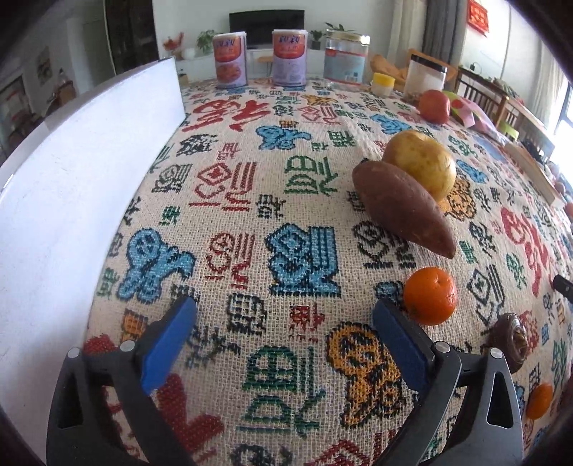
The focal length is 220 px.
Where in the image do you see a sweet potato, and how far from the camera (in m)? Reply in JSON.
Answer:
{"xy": [401, 208], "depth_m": 0.123}

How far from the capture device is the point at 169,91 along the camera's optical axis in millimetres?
206

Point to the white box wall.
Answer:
[79,172]

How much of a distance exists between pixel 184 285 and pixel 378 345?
116 mm

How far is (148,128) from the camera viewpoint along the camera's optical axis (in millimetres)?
179

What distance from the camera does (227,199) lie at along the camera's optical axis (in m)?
0.17

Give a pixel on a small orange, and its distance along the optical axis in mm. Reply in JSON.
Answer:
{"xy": [430, 296], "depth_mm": 94}

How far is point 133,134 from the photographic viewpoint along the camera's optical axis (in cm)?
15.5

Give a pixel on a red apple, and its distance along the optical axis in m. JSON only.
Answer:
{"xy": [434, 107], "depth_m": 0.264}

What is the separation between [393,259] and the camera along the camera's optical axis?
0.436 ft

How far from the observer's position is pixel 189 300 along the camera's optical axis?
0.343 ft

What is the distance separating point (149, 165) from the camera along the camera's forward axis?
0.630 ft

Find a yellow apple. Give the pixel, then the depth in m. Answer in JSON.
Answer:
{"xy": [419, 165], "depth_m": 0.131}

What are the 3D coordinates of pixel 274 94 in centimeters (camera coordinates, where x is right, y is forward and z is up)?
(-1.6, 32.3, 24.5)

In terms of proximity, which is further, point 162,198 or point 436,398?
point 162,198

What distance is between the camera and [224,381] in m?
0.09

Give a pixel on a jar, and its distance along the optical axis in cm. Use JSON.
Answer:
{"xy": [346, 57], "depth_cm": 29.9}

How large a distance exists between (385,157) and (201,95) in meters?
0.37

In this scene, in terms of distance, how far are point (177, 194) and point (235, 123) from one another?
0.14 m

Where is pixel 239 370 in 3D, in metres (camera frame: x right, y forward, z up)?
(-0.022, 0.095, -0.066)

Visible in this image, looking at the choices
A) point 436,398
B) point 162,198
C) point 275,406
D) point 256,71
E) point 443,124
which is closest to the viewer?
point 436,398

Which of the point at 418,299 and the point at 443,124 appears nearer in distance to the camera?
the point at 418,299

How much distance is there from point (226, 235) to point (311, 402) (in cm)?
11.3
